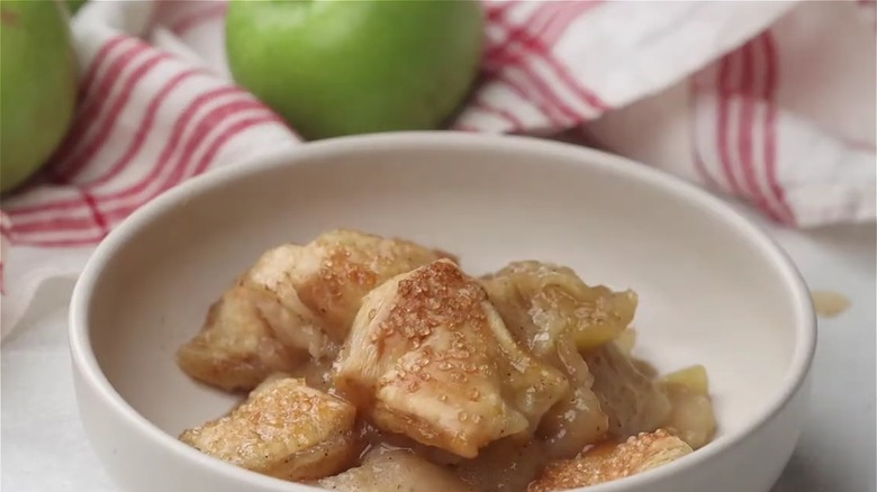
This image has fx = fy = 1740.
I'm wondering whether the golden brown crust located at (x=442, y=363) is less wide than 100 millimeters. Yes
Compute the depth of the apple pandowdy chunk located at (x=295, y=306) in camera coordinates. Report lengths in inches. 16.3
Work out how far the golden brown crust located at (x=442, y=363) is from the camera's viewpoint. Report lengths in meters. 0.368
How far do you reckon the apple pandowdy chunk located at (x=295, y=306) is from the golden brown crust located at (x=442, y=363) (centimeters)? 5.8
